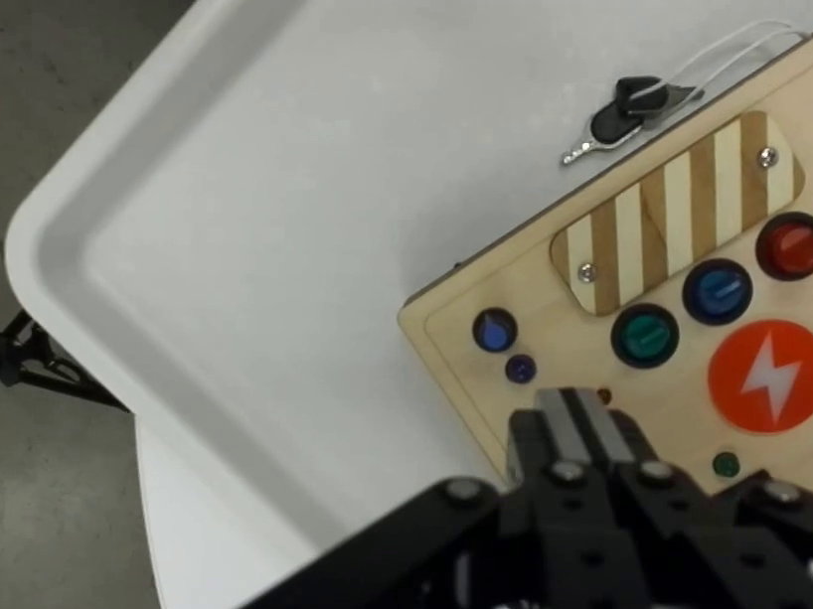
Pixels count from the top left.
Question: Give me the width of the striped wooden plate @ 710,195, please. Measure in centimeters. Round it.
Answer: 3

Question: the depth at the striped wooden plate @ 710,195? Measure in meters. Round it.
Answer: 0.24

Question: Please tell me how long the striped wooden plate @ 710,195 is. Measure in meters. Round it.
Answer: 0.08

